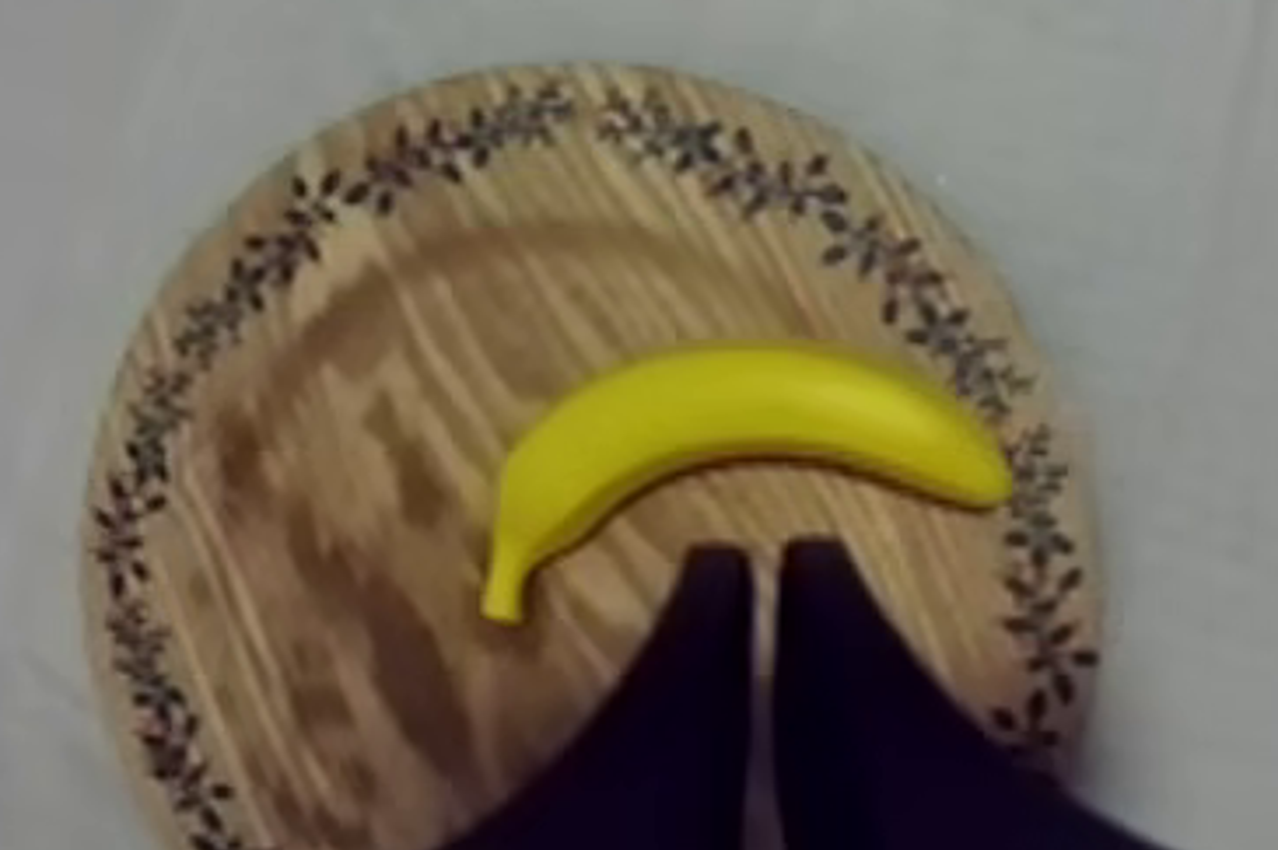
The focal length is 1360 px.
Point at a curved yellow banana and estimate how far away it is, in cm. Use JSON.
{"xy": [712, 404], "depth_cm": 39.0}
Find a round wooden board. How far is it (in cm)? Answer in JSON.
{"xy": [554, 218], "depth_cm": 42.5}
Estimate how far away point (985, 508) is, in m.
0.383
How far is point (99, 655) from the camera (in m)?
0.397
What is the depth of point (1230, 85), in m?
0.409
